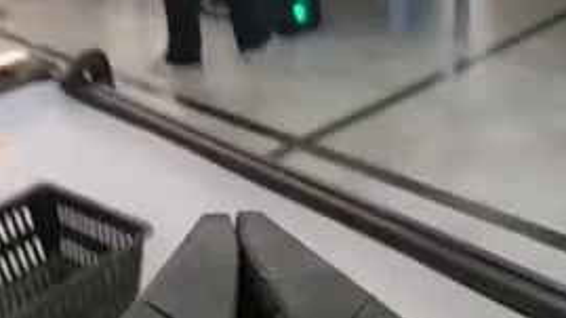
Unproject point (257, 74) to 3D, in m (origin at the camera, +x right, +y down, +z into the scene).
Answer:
(-0.126, -0.390, 3.186)

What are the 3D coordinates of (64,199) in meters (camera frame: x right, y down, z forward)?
(-0.141, 0.026, 0.426)

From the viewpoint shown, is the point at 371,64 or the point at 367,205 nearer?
the point at 367,205

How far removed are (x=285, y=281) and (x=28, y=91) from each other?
749 millimetres

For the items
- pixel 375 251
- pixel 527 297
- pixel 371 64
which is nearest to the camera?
pixel 527 297

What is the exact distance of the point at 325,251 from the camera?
17.42 inches

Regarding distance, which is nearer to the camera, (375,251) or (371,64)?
(375,251)

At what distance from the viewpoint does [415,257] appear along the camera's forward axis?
0.431 meters

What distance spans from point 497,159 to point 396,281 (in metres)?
2.006

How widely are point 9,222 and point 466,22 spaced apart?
136.20 inches

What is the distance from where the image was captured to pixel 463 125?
2.564 meters

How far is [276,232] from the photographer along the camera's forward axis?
3.90 inches

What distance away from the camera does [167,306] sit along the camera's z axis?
7.2 centimetres

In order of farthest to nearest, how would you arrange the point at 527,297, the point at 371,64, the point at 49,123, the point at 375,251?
the point at 371,64 > the point at 49,123 > the point at 375,251 > the point at 527,297

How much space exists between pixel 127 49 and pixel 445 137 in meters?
1.960

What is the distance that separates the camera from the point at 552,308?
380mm

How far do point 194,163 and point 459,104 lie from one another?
2278mm

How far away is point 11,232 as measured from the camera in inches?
17.07

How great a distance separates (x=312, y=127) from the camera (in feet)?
8.643

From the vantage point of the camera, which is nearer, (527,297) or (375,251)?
(527,297)

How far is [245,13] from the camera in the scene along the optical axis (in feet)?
11.136

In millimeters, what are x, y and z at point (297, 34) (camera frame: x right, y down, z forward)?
(66, -662, 3693)

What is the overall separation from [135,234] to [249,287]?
31.3cm
